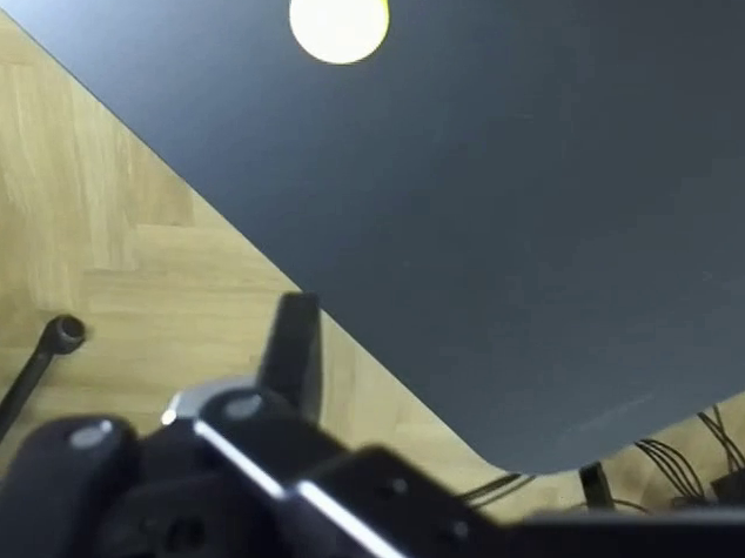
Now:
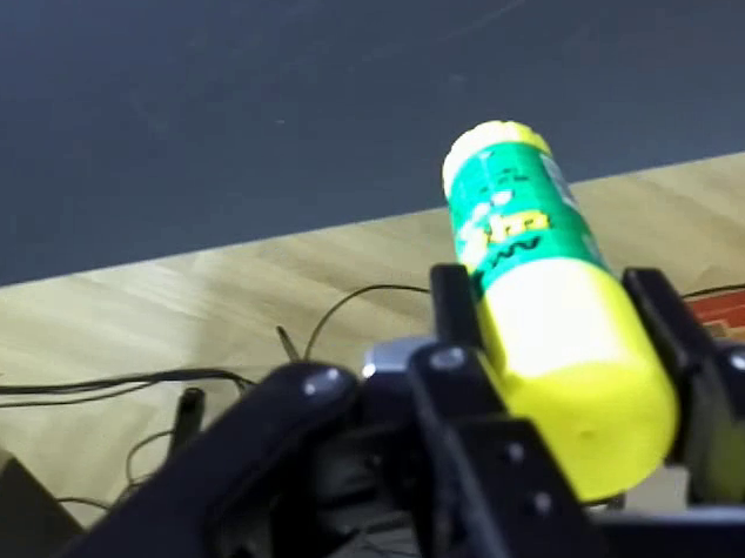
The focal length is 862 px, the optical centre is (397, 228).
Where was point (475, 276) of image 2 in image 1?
moved
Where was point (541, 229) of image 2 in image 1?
out of view
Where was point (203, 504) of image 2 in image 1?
on the gripper
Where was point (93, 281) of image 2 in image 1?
hidden
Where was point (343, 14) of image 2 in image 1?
out of view
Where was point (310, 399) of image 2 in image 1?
on the gripper
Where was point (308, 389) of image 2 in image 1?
on the gripper
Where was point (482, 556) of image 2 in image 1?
on the gripper
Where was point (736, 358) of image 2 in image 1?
on the gripper
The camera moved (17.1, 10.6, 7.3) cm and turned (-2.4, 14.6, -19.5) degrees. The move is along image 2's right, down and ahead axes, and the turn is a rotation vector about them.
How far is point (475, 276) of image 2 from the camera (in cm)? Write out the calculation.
Same point in image 1: it moved, so can't triangulate
Depth ~ 16.5 cm
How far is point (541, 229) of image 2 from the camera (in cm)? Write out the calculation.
Same point in image 1: out of view, so can't triangulate
Depth ~ 17.1 cm
